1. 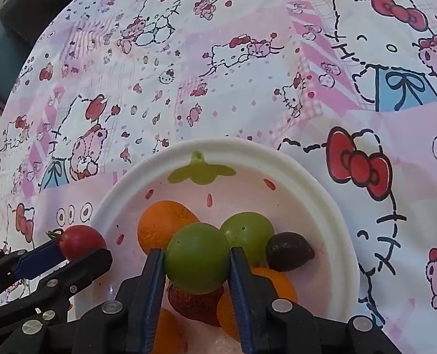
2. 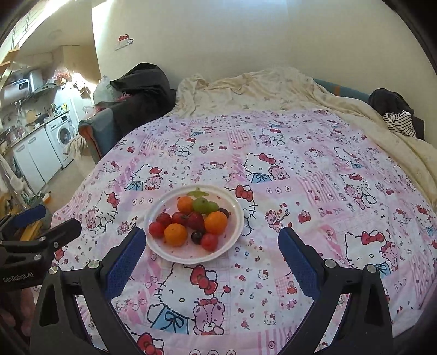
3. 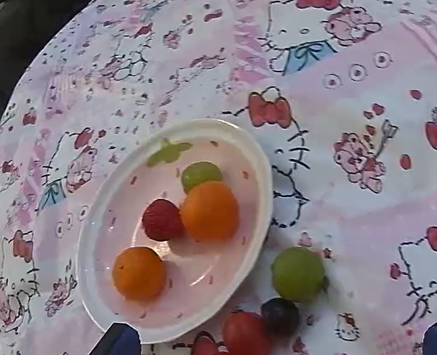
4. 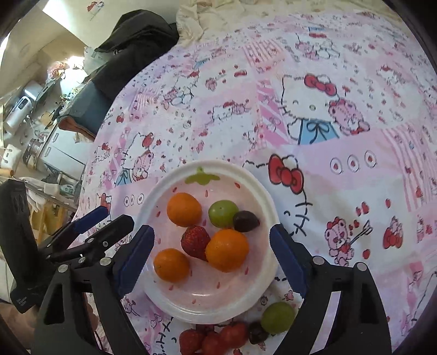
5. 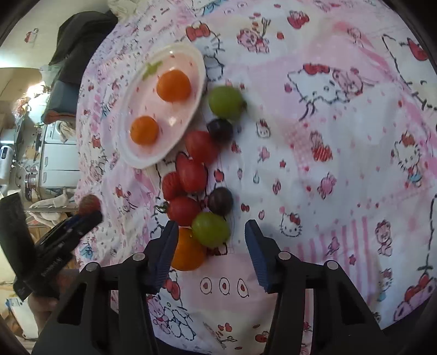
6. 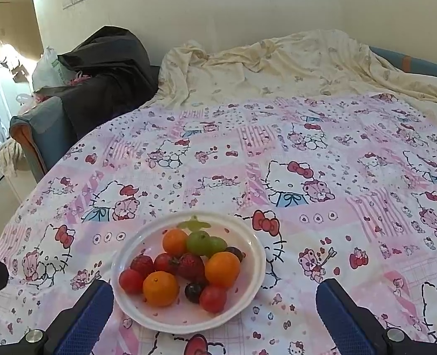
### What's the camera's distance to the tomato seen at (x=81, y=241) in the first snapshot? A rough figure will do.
about 16 cm

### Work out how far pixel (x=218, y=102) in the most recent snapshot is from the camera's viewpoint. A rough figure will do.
about 97 cm

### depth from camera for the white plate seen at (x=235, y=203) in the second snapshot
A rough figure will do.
about 34 cm

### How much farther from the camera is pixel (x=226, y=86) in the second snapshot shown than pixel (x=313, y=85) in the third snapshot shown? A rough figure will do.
98 cm

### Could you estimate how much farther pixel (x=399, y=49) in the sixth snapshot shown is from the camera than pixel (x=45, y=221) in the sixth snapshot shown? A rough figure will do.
about 58 cm

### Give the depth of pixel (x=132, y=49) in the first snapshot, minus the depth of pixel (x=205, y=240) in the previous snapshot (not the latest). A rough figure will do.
16 cm

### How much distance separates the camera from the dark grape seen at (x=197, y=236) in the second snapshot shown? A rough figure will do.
about 30 cm

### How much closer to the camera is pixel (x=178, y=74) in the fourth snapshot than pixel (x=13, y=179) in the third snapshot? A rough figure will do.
8 cm

